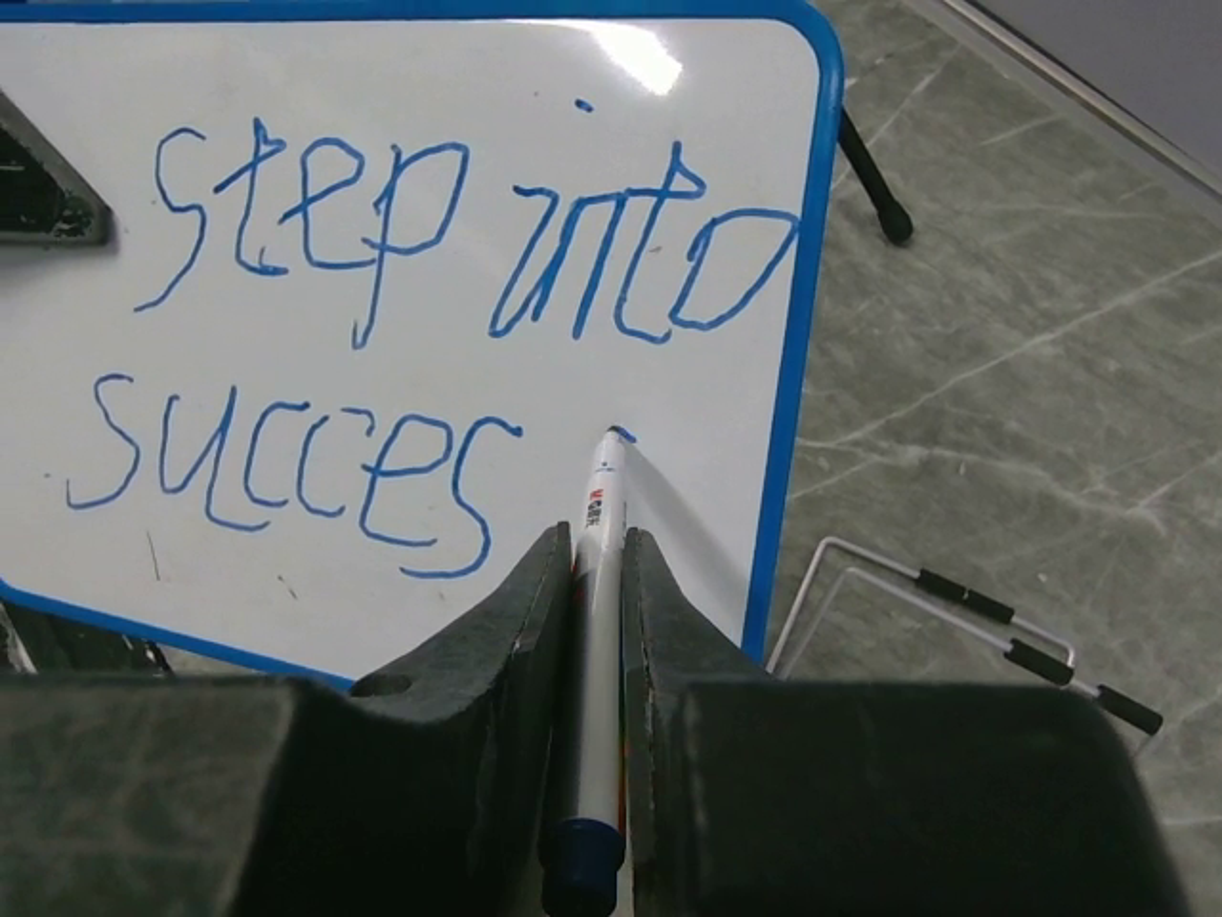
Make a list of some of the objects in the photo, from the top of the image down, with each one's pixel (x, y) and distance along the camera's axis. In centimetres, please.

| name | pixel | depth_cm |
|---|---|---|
| whiteboard with blue frame | [365, 316] | 22.5 |
| metal frame stand | [1060, 671] | 32.4 |

